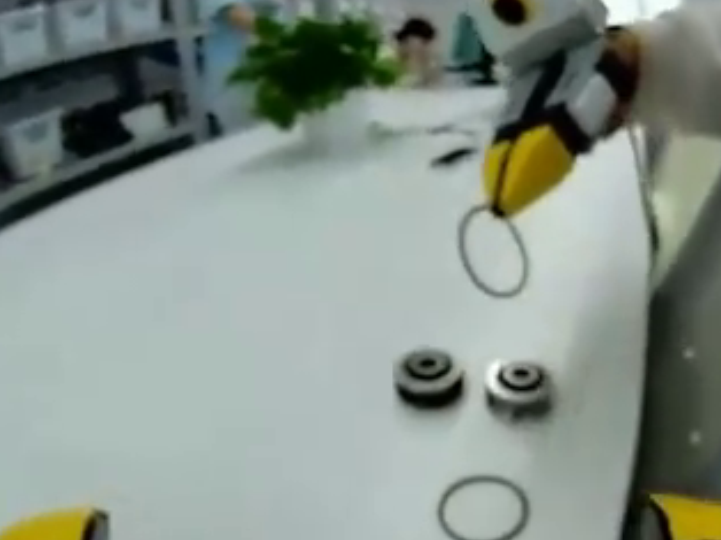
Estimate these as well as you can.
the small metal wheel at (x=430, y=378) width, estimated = 4 cm
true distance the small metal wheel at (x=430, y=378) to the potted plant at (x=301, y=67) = 76 cm
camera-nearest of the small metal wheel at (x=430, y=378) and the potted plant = the small metal wheel
